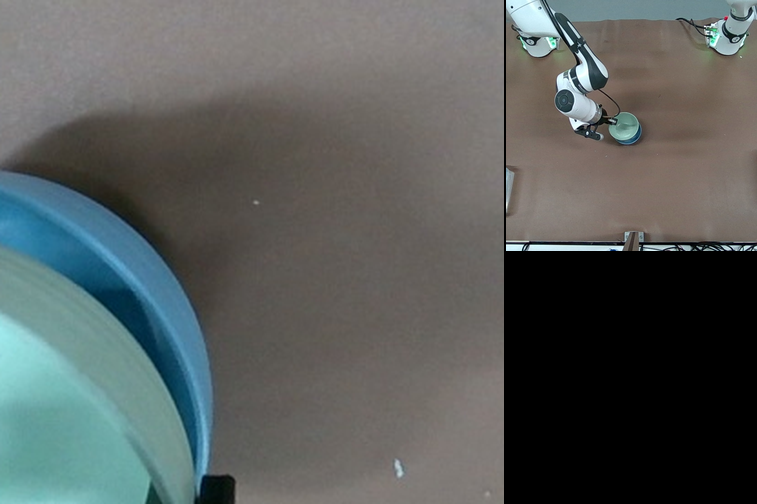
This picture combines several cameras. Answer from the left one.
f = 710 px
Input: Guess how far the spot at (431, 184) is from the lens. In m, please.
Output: 0.193 meters
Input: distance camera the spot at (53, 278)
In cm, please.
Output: 14.0 centimeters
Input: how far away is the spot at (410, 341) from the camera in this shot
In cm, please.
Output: 21.0 centimeters
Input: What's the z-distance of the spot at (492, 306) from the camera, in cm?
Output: 20.1 centimeters
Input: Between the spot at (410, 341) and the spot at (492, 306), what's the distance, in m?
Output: 0.026 meters
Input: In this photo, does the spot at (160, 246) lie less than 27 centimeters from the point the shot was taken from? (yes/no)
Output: yes
